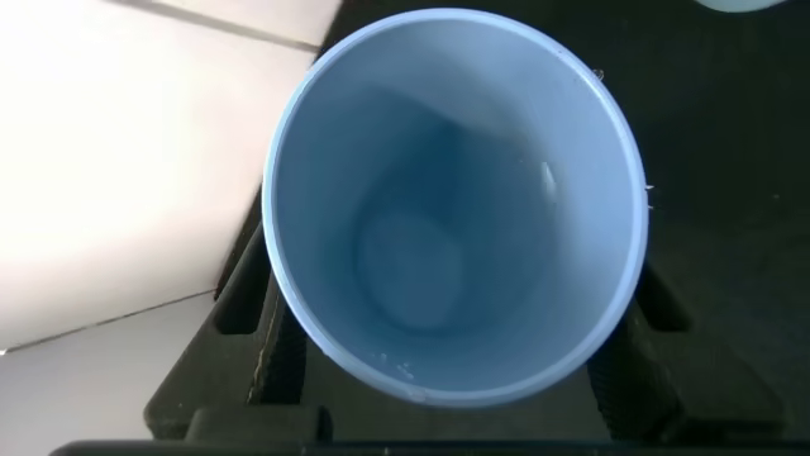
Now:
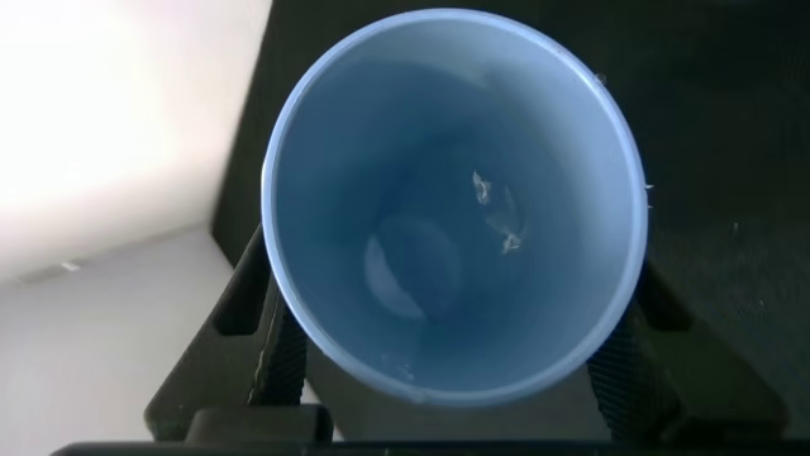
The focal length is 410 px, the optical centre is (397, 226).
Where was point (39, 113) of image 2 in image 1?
[89, 154]
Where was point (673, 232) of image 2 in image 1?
[723, 203]
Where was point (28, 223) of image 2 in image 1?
[38, 279]
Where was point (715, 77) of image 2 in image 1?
[735, 70]
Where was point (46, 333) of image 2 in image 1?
[30, 412]
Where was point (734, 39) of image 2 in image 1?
[745, 40]
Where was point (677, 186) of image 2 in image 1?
[719, 162]
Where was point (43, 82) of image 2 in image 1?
[103, 123]
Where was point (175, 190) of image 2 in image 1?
[189, 249]
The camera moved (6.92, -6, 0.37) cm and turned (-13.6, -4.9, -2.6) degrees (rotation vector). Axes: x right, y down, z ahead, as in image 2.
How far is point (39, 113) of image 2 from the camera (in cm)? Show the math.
In image 1: (89, 154)
Lens distortion: small
Without the rotation = (89, 154) rotated by (13.6, 4.9, 2.6) degrees = (126, 41)
Disparity in x = 126 − 39 = 87 px
Pixels from centre = 126 − 397 = -271 px
Depth = (focal length × move right − pixels from centre × move ahead) ÷ disparity = (410 × 6.92 − (-271) × 0.37) ÷ 87 = (2837.2 − (-100.27)) ÷ 87 = 2937.47 ÷ 87 = 33.8 cm
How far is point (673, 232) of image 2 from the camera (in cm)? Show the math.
In image 1: (723, 203)
Lens distortion: small
Without the rotation = (723, 203) rotated by (13.6, 4.9, 2.6) degrees = (803, 114)
Disparity in x = 803 − 673 = 130 px
Pixels from centre = 803 − 397 = 406 px
Depth = (focal length × move right − pixels from centre × move ahead) ÷ disparity = (410 × 6.92 − 406 × 0.37) ÷ 130 = (2837.2 − 150.22) ÷ 130 = 2686.98 ÷ 130 = 20.7 cm
